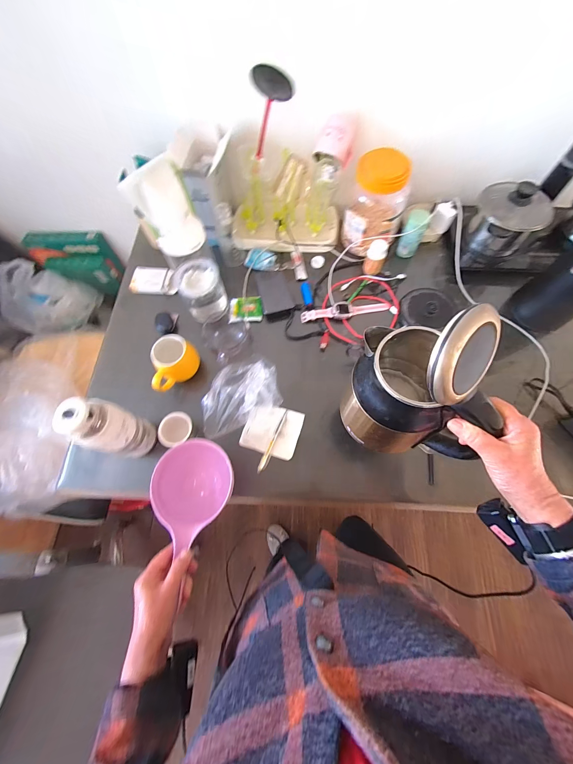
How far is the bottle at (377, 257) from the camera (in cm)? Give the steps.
Opposite edges: (382, 238), (367, 275)
Real size: about 10.6 cm
Apparent size = sqrt((382 - 367)^2 + (275 - 238)^2) = 40 px
Focal length: about 280 px
Distance = focal length * real size / apparent size = 280 * 10.6 / 40 = 74.2 cm
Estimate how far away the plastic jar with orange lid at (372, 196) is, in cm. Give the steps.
Opposite edges: (391, 147), (361, 257)
Real size: about 29.4 cm
Apparent size = sqrt((391 - 361)^2 + (257 - 147)^2) = 114 px
Distance = focal length * real size / apparent size = 280 * 29.4 / 114 = 72.2 cm
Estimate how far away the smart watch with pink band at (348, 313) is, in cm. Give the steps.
Opposite edges: (300, 316), (395, 307)
Real size: about 25.1 cm
Apparent size = sqrt((395 - 300)^2 + (316 - 307)^2) = 95 px
Distance = focal length * real size / apparent size = 280 * 25.1 / 95 = 74.0 cm
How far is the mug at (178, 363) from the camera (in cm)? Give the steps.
Opposite edges: (168, 334), (168, 390)
Real size: about 13.3 cm
Apparent size = 390 - 334 = 56 px
Distance = focal length * real size / apparent size = 280 * 13.3 / 56 = 66.5 cm
